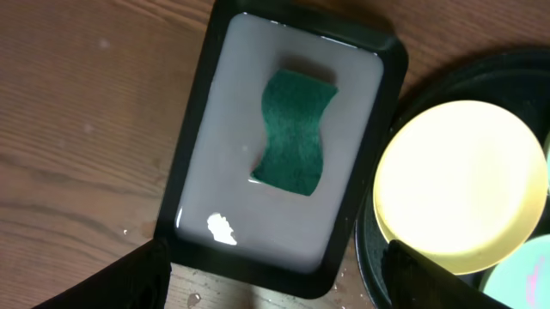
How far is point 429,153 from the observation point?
0.304m

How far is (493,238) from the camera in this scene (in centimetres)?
31.3

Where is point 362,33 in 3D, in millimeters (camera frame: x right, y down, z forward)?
(81, -117, 266)

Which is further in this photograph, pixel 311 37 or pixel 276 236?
pixel 276 236

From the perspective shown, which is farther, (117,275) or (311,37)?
(311,37)

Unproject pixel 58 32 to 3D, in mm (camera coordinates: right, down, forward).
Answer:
(-229, -129, 289)

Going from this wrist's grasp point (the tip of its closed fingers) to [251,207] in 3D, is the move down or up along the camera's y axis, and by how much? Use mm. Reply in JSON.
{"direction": "down", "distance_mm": 24}

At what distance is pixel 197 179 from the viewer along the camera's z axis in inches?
11.96

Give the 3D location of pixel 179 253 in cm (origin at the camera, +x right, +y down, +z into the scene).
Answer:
(-10.5, 10.5, 29.5)

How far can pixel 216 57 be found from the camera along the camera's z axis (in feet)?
0.952

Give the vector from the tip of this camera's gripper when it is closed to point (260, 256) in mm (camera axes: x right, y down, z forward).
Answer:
(-18, 81, 220)

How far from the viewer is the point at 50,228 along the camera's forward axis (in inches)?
12.24

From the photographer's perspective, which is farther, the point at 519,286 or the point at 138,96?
the point at 519,286

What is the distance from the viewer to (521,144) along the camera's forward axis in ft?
0.954

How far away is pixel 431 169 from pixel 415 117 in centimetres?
6.4

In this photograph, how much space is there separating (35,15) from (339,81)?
32.4 cm

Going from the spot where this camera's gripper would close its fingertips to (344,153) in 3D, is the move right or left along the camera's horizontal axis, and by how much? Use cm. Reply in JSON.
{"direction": "right", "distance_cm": 7.3}

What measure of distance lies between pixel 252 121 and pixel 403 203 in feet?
0.625

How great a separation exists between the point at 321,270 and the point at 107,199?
0.827ft

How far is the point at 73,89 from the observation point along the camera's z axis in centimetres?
29.5

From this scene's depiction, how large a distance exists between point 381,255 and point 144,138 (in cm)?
29.4

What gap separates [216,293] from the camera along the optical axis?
324mm

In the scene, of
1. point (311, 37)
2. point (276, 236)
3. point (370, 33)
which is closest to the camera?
point (370, 33)

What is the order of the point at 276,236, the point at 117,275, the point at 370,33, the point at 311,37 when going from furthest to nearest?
the point at 276,236 → the point at 311,37 → the point at 370,33 → the point at 117,275

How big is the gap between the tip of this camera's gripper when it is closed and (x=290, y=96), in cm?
19.5

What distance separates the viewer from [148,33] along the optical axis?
290 mm

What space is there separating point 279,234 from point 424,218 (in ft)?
0.540
